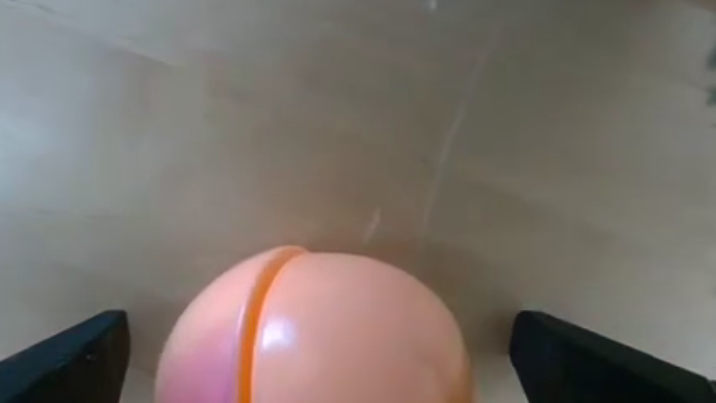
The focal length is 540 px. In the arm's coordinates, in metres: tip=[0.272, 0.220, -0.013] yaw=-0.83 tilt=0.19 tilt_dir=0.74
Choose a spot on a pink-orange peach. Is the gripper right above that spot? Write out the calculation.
Pink-orange peach: pixel (315, 398)
Where the gripper would land: (335, 339)
Gap right in the image ≈ -0.006 m
Gap up in the image ≈ 0.003 m
Image right, in the arm's axes = (cos(yaw), sin(yaw)) = (cos(-0.83), sin(-0.83)) = (0.675, -0.738)
Image up, in the arm's axes = (-sin(yaw), cos(yaw)) = (0.738, 0.675)
Move = gap right × image right + gap up × image up = -0.006 × (0.675, -0.738) + 0.003 × (0.738, 0.675) = (-0.002, 0.006) m
Target = tip + move = (0.272, 0.220) + (-0.002, 0.006) = (0.270, 0.226) m
Distance to move = √((-0.002)² + 0.006²) = 0.006 m
Lined up (within 0.02 m)? 0.006 < 0.02, so yes
